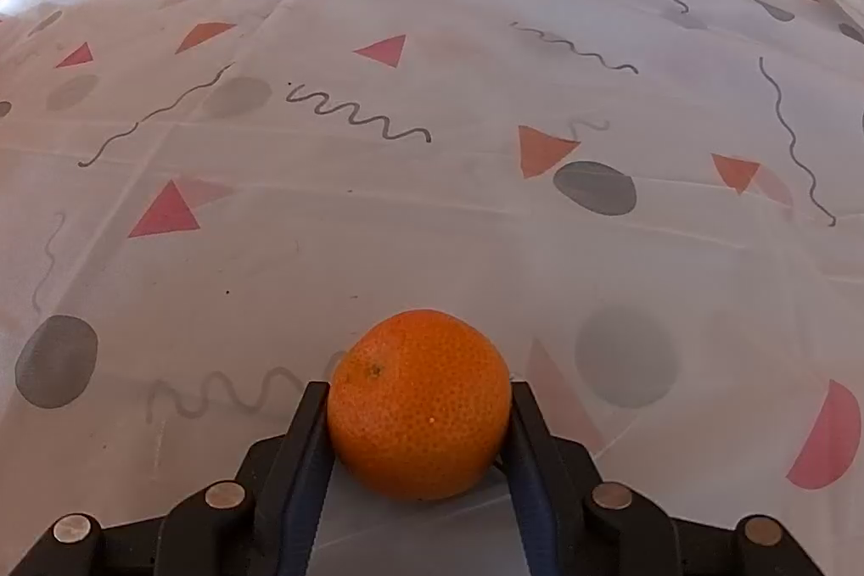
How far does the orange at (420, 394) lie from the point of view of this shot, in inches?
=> Its depth is about 3.8in.
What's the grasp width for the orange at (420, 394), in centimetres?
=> Close to 3.7cm.
